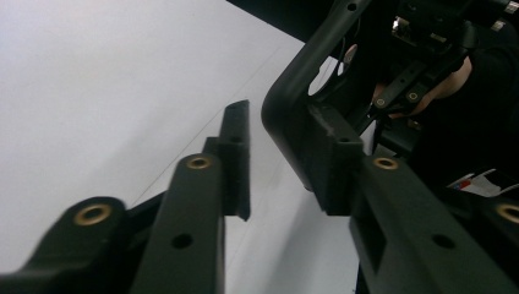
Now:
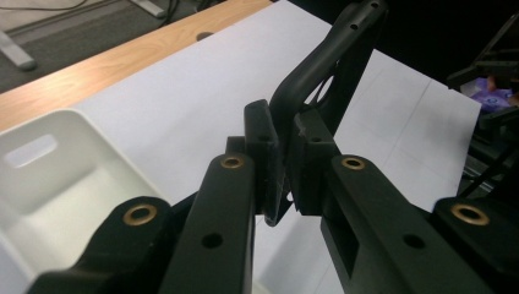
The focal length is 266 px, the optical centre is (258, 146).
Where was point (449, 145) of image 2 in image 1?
hidden
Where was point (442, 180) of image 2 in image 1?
hidden
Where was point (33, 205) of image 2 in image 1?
out of view
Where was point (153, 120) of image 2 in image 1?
out of view
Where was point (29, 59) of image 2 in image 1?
out of view
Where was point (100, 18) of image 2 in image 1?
out of view
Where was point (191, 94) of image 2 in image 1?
out of view
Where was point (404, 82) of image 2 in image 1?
hidden
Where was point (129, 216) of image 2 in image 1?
on the gripper
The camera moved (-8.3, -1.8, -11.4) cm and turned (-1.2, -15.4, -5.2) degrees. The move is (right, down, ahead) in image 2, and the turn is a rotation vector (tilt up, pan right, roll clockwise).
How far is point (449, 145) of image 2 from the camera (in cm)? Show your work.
Same point in image 1: hidden, so can't triangulate
Depth ≈ 45.8 cm
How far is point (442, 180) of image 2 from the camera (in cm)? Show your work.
Same point in image 1: hidden, so can't triangulate
Depth ≈ 40.6 cm
